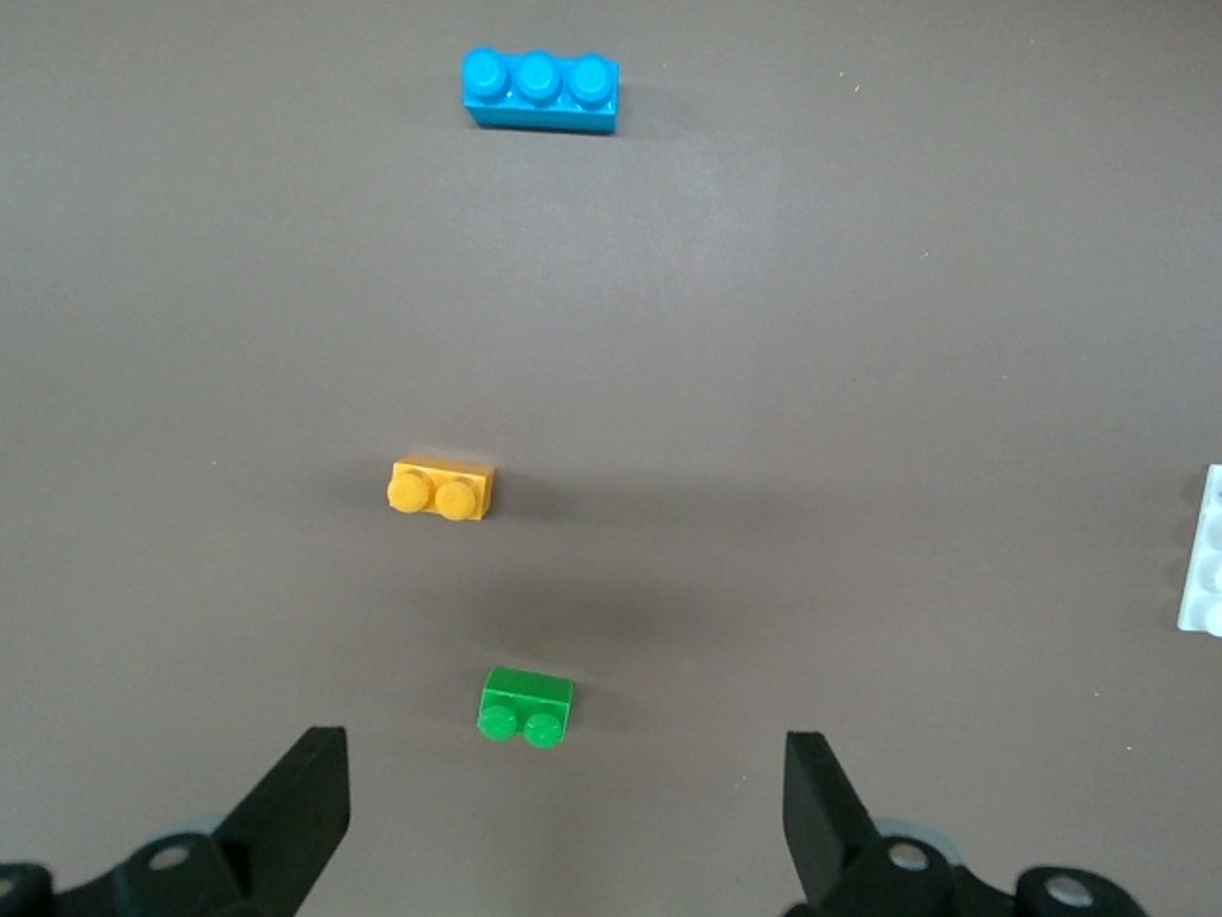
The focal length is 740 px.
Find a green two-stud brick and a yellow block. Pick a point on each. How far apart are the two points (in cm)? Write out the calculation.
Green two-stud brick: pixel (526, 705), depth ≈ 52.4 cm
Yellow block: pixel (443, 490), depth ≈ 48.2 cm
Gap in the image plane ≈ 16.2 cm
Depth gap = 52.4 − 48.2 = 4.2 cm
Distance = √(gap in the image plane² + depth gap²) = √(16.2² + 4.2²) = 16.7 cm
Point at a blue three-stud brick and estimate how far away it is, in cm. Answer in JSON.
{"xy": [539, 90], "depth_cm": 43.7}
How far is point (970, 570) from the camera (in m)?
0.55
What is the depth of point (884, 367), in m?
0.52
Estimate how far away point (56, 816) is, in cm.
58.0
